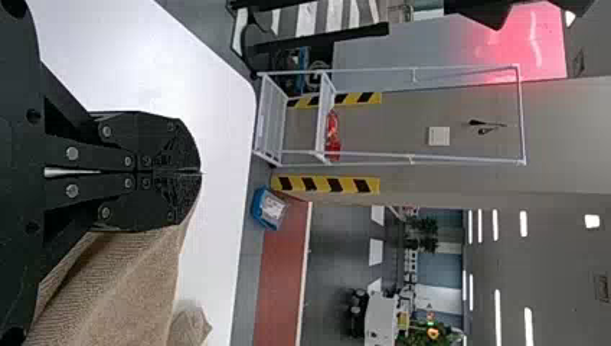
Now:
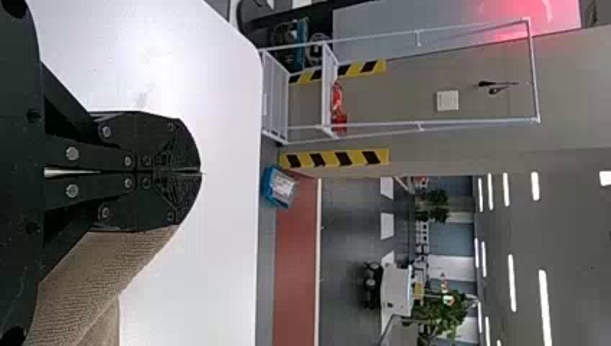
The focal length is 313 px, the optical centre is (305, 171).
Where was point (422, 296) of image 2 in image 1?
[408, 327]
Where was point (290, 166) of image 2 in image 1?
[281, 188]
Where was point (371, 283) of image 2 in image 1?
[355, 310]
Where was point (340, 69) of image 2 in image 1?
[337, 98]
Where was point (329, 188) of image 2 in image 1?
[319, 211]
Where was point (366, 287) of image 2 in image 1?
[351, 314]
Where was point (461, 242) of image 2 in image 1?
[450, 274]
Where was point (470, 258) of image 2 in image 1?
[458, 291]
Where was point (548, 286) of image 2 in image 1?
[533, 325]
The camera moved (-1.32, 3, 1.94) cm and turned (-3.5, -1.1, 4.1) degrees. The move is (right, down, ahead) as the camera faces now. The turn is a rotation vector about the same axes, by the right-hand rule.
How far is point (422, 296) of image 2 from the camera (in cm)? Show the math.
In image 1: (408, 327)
Lens distortion: small
Corrected for the turn = (408, 327) rotated by (3.5, 1.1, -4.1) degrees = (422, 297)
Shift in y = 297 − 296 = 1 px, too small to triangulate
Depth ≈ 796.1 cm
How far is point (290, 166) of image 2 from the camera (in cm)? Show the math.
In image 1: (281, 188)
Lens distortion: small
Corrected for the turn = (281, 188) rotated by (3.5, 1.1, -4.1) degrees = (288, 170)
Shift in y = 170 − 166 = 4 px, too small to triangulate
Depth ≈ 230.5 cm
